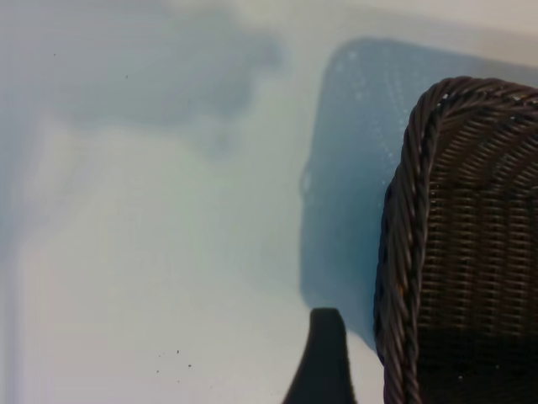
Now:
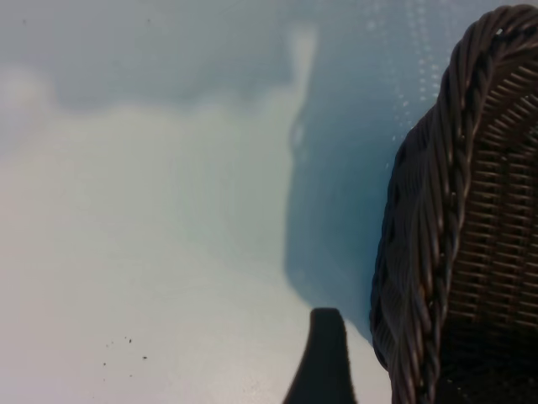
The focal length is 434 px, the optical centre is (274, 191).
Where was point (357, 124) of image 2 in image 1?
[352, 171]
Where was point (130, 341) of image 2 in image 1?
[179, 349]
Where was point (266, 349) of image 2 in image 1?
[287, 356]
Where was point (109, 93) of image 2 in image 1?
[162, 156]
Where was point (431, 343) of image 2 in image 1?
[410, 328]
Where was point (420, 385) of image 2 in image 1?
[405, 363]
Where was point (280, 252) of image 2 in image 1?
[295, 275]
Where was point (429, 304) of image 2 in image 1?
[406, 298]
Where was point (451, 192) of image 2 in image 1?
[417, 214]
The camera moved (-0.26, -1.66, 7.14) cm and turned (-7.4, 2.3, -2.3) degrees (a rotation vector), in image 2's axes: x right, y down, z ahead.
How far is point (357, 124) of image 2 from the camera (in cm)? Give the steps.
Match in image 1: (352, 171)
Lens distortion: small
Without the rotation = (352, 171) rotated by (7.4, -2.3, 2.3) degrees = (337, 117)
Disparity in x = 337 - 357 = -20 px
Pixels from centre = 337 - 274 = 63 px
Depth = (focal length * move right - pixels from centre * move ahead) / disparity = (434 * (-0.26) - 63 * 7.14) / (-20) = (-112.84 - 449.82) / (-20) = -562.66 / (-20) = 28.1 cm
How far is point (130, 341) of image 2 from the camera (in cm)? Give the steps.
Match in image 1: (179, 349)
Lens distortion: small
Without the rotation = (179, 349) rotated by (7.4, -2.3, 2.3) degrees = (159, 285)
Disparity in y = 285 - 341 = -56 px
Pixels from centre = 285 - 191 = 94 px
Depth = (focal length * move down - pixels from centre * move ahead) / disparity = (434 * (-1.66) - 94 * 7.14) / (-56) = (-720.44 - 671.16) / (-56) = -1391.6 / (-56) = 24.8 cm
